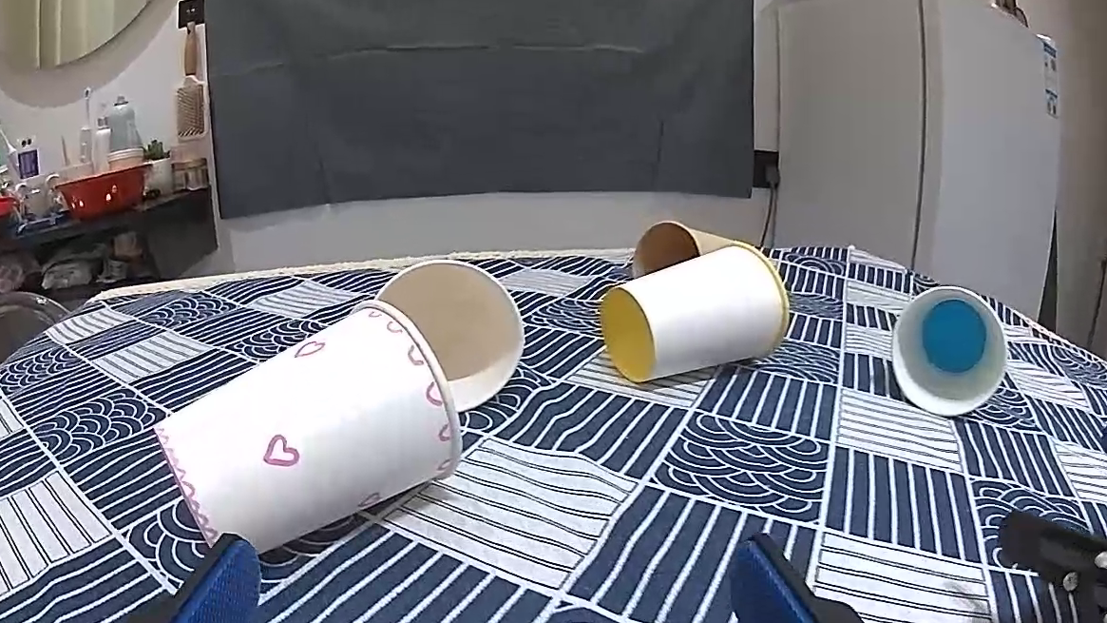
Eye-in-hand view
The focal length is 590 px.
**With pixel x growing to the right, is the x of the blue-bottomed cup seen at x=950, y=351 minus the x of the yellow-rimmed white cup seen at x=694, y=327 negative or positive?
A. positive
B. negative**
A

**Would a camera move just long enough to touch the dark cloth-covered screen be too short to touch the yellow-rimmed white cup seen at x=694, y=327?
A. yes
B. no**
B

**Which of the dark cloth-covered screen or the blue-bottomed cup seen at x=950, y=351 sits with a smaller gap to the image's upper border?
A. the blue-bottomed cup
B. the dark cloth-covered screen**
B

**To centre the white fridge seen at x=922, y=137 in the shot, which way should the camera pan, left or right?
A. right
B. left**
A

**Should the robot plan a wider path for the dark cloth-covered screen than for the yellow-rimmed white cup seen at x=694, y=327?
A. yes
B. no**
A

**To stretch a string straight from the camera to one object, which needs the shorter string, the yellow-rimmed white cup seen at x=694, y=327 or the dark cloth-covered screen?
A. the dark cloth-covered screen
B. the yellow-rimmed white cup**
B

